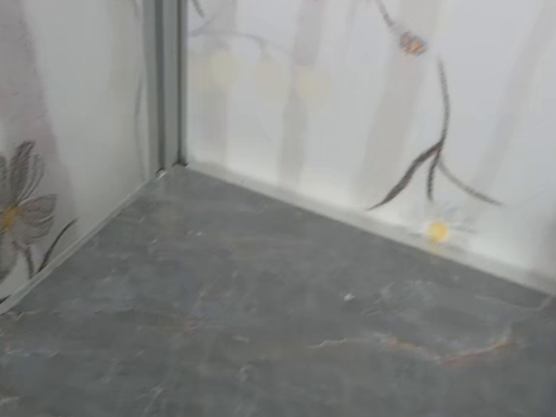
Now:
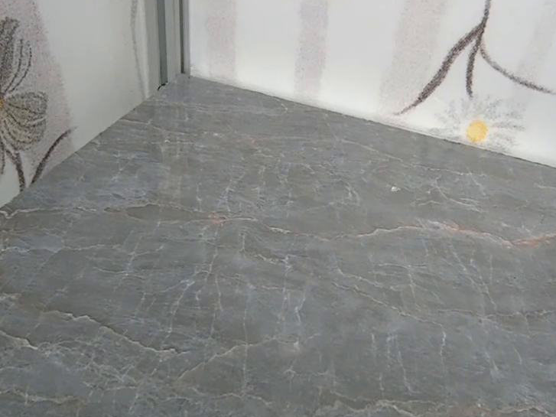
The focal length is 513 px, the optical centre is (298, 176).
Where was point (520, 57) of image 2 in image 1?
[474, 173]
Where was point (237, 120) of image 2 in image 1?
[220, 217]
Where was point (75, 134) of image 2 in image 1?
[79, 223]
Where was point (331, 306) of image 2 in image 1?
out of view
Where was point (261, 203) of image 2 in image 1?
[229, 309]
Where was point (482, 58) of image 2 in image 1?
[440, 171]
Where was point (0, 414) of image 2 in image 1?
out of view
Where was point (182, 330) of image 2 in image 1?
out of view
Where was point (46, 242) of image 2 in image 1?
[44, 345]
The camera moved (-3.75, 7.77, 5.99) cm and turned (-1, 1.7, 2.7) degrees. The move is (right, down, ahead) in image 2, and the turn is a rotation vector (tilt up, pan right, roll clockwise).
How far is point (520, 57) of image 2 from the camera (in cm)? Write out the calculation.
Same point in image 1: (474, 173)
Lens distortion: small, but non-square pixels can throw off triangulation
Estimated depth ≈ 44.9 cm
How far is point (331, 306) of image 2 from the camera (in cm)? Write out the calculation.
Same point in image 1: out of view, so can't triangulate
Estimated depth ≈ 28.2 cm
